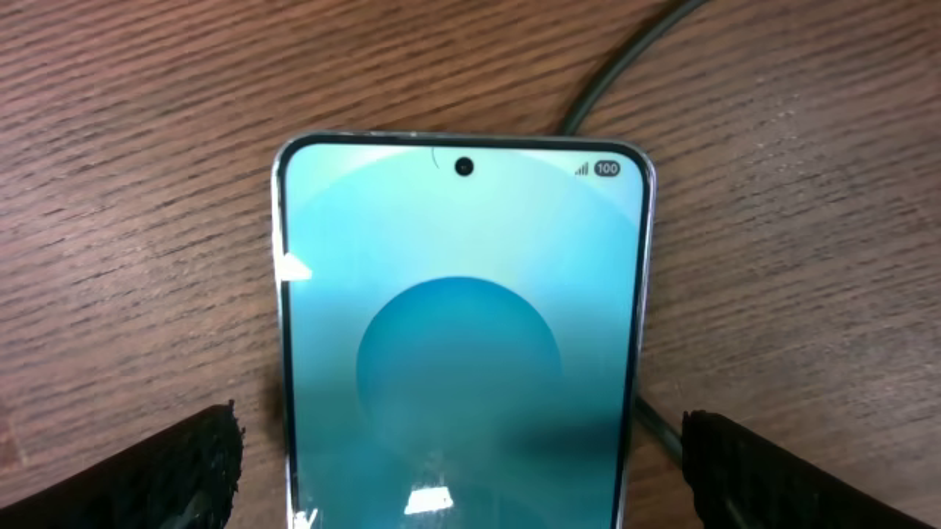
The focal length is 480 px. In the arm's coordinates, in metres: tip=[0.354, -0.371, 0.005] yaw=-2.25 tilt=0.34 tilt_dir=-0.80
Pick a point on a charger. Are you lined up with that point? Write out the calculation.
Charger: pixel (600, 85)
Spot straight below the gripper: (466, 431)
Offset right in the picture ≈ 0.027 m
Offset up in the picture ≈ 0.070 m
Picture right, in the arm's axes = (cos(yaw), sin(yaw)) = (cos(-2.25), sin(-2.25)) = (-0.628, -0.778)
Picture up, in the arm's axes = (-sin(yaw), cos(yaw)) = (0.778, -0.628)
Move = offset right × picture right + offset up × picture up = 0.027 × (-0.628, -0.778) + 0.070 × (0.778, -0.628) = (0.038, -0.065) m
New position = tip + move = (0.354, -0.371) + (0.038, -0.065) = (0.392, -0.436) m
Distance to move = √(0.038² + (-0.065)²) = 0.075 m
Lined up (within 0.02 m)? 0.075 ≥ 0.02, so no
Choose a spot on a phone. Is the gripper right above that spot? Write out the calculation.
Phone: pixel (463, 366)
Spot straight below the gripper: (466, 431)
Offset right in the picture ≈ -0.001 m
Offset up in the picture ≈ 0.014 m
Picture right, in the arm's axes = (cos(yaw), sin(yaw)) = (cos(-2.25), sin(-2.25)) = (-0.628, -0.778)
Picture up, in the arm's axes = (-sin(yaw), cos(yaw)) = (0.778, -0.628)
Move = offset right × picture right + offset up × picture up = -0.001 × (-0.628, -0.778) + 0.014 × (0.778, -0.628) = (0.012, -0.008) m
New position = tip + move = (0.354, -0.371) + (0.012, -0.008) = (0.366, -0.379) m
Distance to move = √(0.012² + (-0.008)²) = 0.014 m
Lined up (within 0.02 m)? 0.014 < 0.02, so yes
